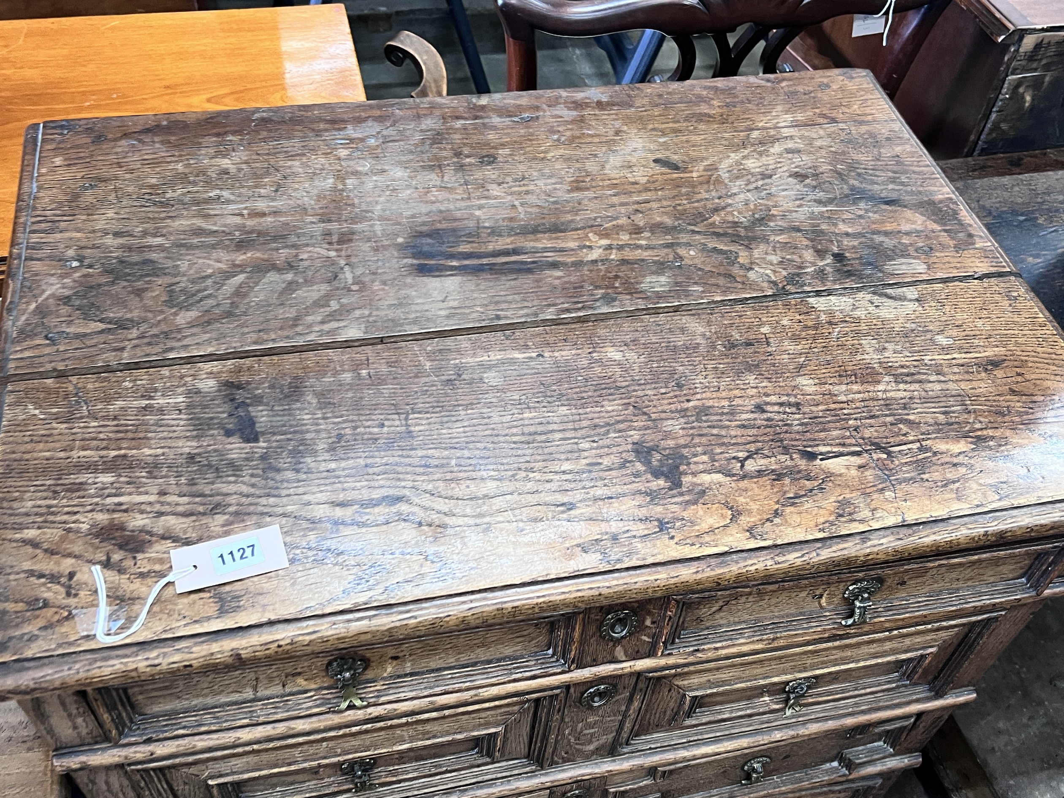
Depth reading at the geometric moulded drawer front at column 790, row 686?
Roughly 127.4 cm from the viewpoint.
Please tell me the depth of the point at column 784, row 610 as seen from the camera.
Close to 114.6 cm.
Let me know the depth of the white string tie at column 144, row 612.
Maybe 94.8 cm.
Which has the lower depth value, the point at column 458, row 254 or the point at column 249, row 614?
The point at column 249, row 614.
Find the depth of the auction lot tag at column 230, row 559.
Maybe 97.5 cm.
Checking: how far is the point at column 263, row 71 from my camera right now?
It's roughly 166.8 cm from the lens.
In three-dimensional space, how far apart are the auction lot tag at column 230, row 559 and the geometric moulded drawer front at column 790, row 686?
It's about 59.9 cm.
